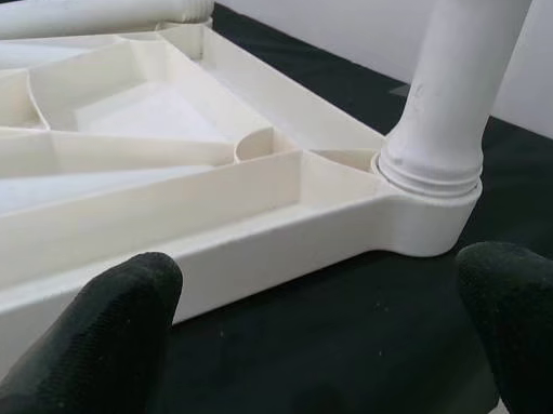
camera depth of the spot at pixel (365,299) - 21 centimetres.
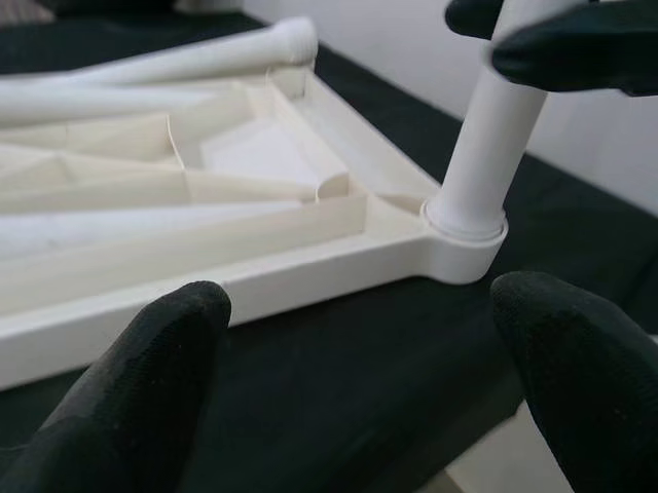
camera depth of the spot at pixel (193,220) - 26 centimetres.
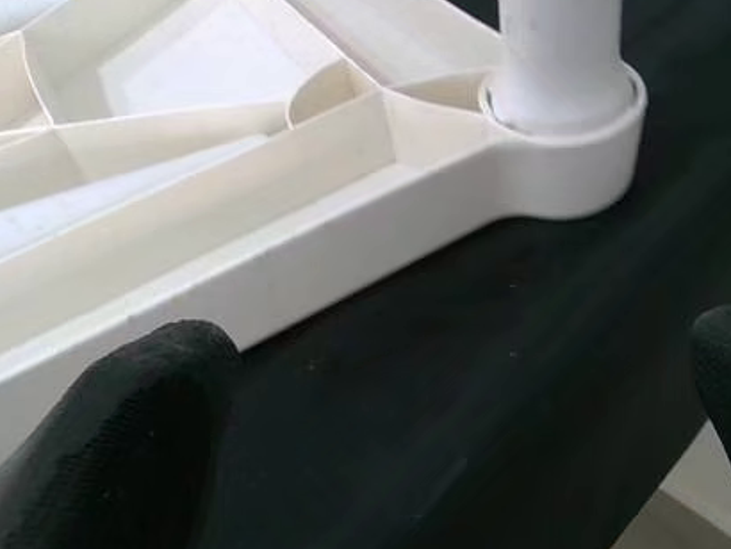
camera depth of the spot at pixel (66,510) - 7 centimetres.
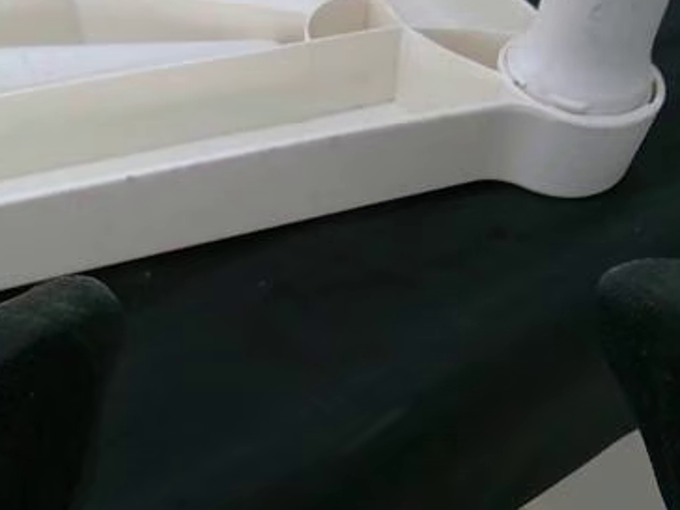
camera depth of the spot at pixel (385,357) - 24 centimetres.
